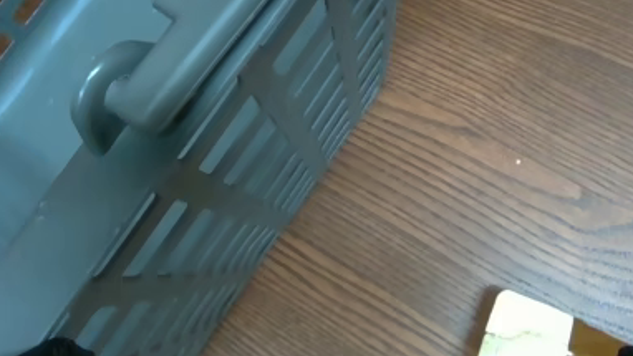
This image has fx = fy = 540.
(1) Compared with the spot at (524, 78), is the spot at (285, 209) farther from the camera?
Solution: nope
(2) Tell me the distance from the viewpoint to the spot at (385, 277). In meters, please.
Solution: 0.349
(3) What's the distance from my viewpoint to the spot at (481, 315)? In meters, please.
Solution: 0.334
(4) how far is it the spot at (479, 211) to the spot at (285, 209)
In meters, please.
Solution: 0.129
(5) what depth is the spot at (486, 70) at
In meters, please.
Solution: 0.365
(6) i need the depth for the spot at (479, 211)
In meters, please.
Solution: 0.347
(7) Can you tell how far the spot at (562, 35) is from the camera? In meters, please.
Solution: 0.360
(8) Any idea how far the spot at (486, 70) is from the spot at (481, 315)? In meters, please.
Solution: 0.164
